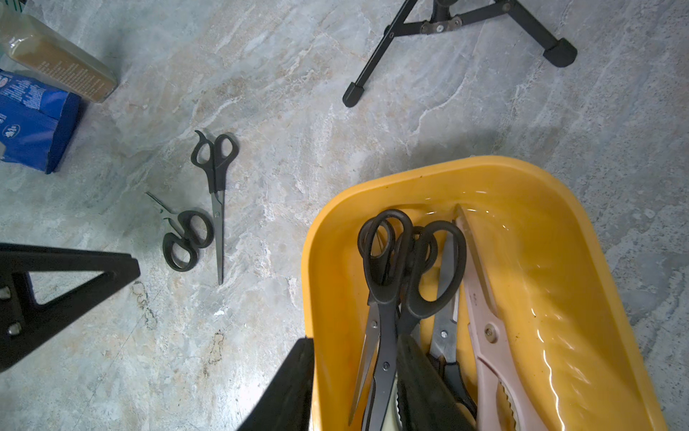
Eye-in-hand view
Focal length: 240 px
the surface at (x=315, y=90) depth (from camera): 26 cm
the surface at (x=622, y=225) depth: 17 cm
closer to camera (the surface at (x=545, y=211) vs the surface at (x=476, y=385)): the surface at (x=545, y=211)
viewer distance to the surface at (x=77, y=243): 30 cm
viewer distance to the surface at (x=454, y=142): 22 cm
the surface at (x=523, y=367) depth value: 17 cm
